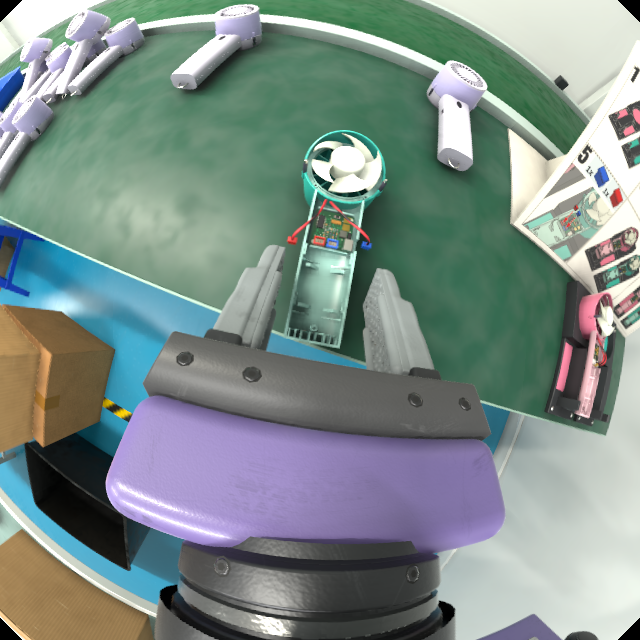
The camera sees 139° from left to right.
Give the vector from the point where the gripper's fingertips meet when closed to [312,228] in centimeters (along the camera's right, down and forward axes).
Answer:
(-0.9, -3.9, 2.3)

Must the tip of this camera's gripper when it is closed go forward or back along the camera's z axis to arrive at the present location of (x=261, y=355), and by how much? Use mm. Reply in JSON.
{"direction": "back", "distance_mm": 85}

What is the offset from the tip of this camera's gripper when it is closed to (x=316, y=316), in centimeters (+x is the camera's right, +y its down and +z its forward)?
(-0.6, 2.2, 2.6)

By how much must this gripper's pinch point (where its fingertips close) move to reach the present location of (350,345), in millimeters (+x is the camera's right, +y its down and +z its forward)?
(20, 45, 54)

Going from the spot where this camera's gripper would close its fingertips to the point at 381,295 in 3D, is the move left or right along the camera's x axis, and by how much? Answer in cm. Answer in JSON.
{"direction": "right", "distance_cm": 2.6}

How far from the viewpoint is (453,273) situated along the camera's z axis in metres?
0.22

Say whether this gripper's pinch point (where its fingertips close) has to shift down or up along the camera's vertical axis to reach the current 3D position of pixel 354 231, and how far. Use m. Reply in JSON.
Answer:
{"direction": "up", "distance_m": 0.038}

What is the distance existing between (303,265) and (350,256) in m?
0.03

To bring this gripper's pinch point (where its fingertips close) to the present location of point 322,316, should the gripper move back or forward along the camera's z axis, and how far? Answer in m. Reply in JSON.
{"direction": "forward", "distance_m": 0.026}

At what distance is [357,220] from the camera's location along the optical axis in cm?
17.8

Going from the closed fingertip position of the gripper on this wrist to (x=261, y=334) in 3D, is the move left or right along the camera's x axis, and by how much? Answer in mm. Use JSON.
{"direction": "left", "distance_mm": 24}

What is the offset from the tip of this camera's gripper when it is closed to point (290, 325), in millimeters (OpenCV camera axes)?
(-23, 28, 20)

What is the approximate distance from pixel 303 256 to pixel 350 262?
0.104ft

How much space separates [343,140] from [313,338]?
0.16m

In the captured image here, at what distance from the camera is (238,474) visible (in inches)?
1.65

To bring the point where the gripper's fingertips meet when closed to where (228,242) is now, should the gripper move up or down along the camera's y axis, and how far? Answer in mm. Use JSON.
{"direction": "up", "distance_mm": 38}

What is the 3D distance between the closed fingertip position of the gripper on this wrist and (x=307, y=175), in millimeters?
83

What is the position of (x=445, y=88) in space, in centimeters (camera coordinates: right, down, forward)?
(14.7, -27.2, 19.8)

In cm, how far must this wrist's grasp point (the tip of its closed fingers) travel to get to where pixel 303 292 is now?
3.0

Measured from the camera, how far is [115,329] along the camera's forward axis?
2.827 ft
